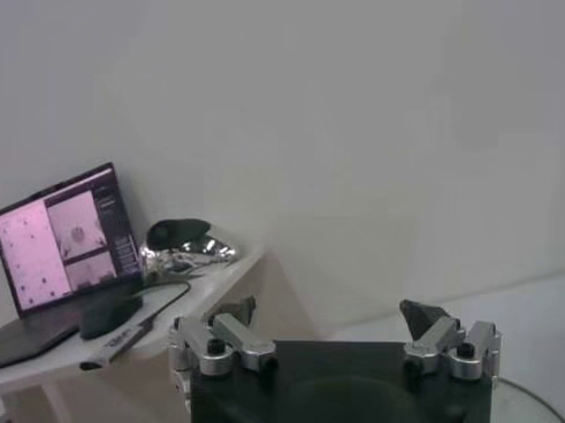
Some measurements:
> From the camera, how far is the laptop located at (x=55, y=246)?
86.9 cm
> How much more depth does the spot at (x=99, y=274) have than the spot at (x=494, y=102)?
25.2 cm
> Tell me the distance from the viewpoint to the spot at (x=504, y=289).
62.0 cm
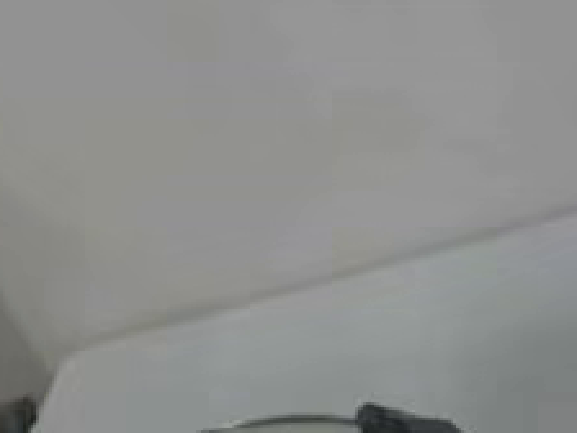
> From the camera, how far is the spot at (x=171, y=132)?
68.7 cm
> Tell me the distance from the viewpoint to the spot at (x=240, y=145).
69.1 cm
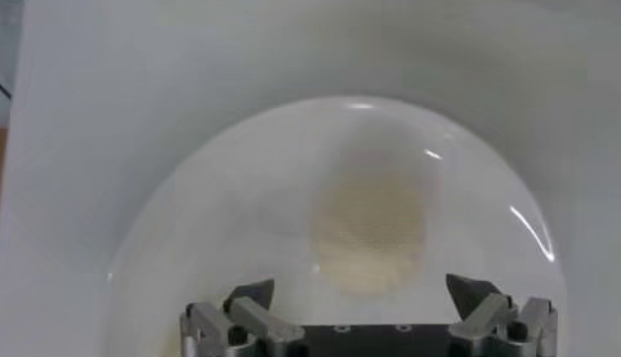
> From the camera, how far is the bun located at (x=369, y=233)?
29.2 cm
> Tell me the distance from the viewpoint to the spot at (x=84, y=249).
27.8 cm
